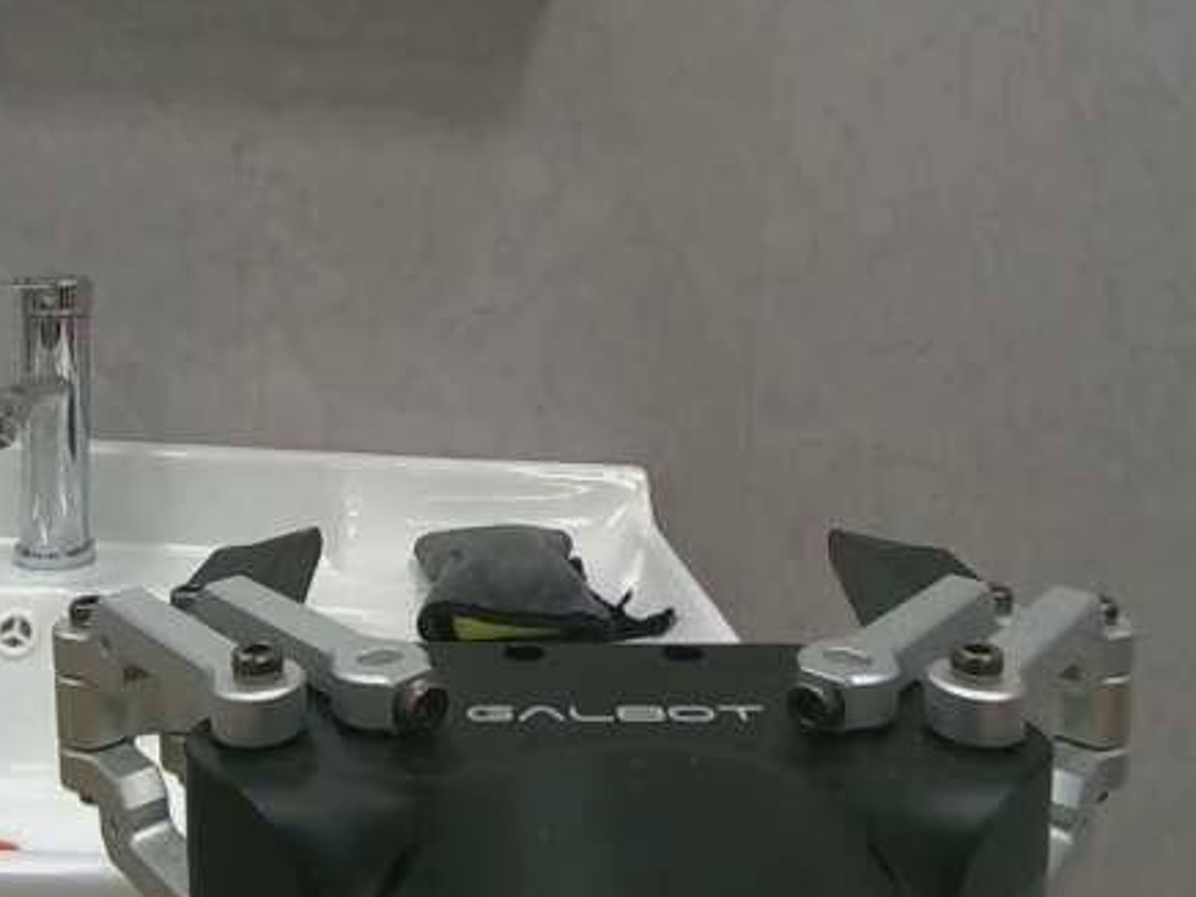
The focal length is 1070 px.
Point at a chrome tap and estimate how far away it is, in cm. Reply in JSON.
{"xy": [50, 421], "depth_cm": 66.9}
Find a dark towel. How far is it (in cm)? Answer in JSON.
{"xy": [511, 580], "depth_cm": 58.8}
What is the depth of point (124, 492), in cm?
73.5
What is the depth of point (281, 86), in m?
0.75
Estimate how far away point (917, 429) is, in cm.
80.0
